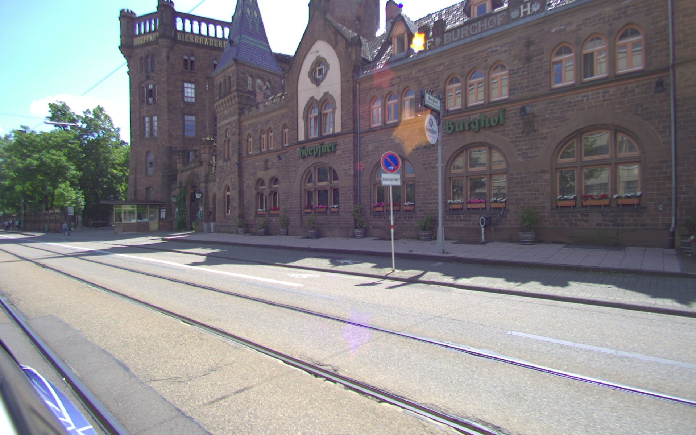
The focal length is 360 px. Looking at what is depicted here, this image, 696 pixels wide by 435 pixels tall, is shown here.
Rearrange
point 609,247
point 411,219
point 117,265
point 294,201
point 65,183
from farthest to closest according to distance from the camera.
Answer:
1. point 65,183
2. point 294,201
3. point 411,219
4. point 117,265
5. point 609,247

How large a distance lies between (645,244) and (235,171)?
2235 cm

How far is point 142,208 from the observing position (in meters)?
36.0

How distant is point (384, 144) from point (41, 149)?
62.5 meters

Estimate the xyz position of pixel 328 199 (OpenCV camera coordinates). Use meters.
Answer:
(-0.78, -0.86, 19.47)

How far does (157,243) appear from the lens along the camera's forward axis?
23186 millimetres

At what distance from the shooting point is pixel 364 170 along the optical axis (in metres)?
18.1

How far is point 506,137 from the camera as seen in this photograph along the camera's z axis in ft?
45.0

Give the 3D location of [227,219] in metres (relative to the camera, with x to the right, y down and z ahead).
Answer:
(-8.40, 0.24, 26.31)

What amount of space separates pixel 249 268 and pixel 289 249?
440 cm

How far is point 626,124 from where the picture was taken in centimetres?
1133

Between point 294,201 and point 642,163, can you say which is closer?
point 642,163

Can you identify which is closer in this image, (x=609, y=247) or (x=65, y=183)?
(x=609, y=247)

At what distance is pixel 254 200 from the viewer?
24.4 m

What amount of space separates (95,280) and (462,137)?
13329mm

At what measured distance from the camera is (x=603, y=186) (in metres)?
12.0

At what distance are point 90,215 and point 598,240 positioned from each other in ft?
232

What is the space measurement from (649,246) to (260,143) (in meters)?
20.6

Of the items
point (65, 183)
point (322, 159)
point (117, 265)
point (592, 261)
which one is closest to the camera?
point (592, 261)

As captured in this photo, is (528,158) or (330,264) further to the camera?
(528,158)

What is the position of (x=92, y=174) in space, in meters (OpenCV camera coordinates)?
(-41.56, -6.69, 60.16)

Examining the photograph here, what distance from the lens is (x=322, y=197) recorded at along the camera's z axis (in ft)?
66.0

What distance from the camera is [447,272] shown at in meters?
9.41
